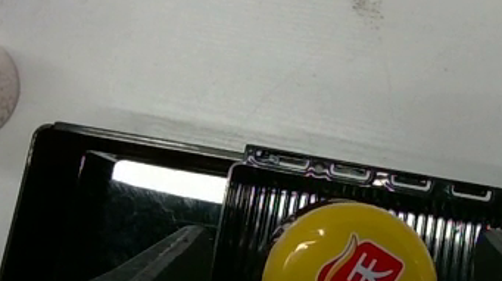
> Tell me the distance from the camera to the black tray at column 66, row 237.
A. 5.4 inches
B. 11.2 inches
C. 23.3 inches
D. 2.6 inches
B. 11.2 inches
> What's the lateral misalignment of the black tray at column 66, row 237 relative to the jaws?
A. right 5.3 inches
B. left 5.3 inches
B. left 5.3 inches
